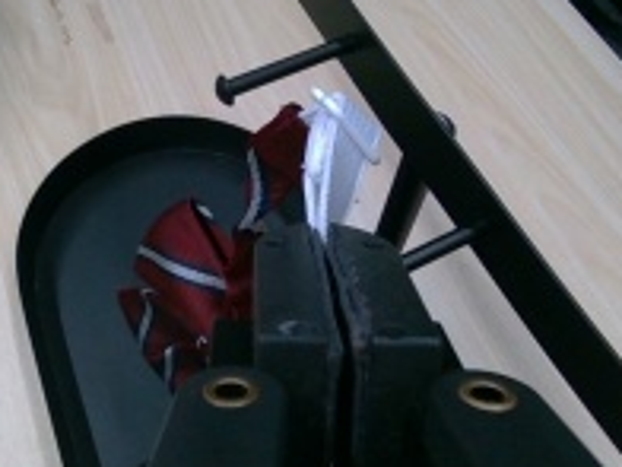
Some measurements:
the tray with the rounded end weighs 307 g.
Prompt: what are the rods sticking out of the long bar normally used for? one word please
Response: hanging

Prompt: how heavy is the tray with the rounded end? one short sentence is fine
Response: the tray weighs 307 g.

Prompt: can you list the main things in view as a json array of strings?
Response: ["striped fabric", "white plastic piece", "tray", "bar with pegs", "gripper jaws", "tabletop"]

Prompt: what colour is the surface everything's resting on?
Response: light wood colour, pale beige

Prompt: depth check: the peg at <293, 65> vs the spot at <614, 427>, which is farther
Answer in a sentence.
Response: Between the spot at <614, 427> and the peg at <293, 65>, the one that lies farther from the camera is the peg at <293, 65>.

Prompt: Is the distance from the camera to the spot at <391, 417> smaller than the distance from the camera to the spot at <23, 7>?
Response: Yep

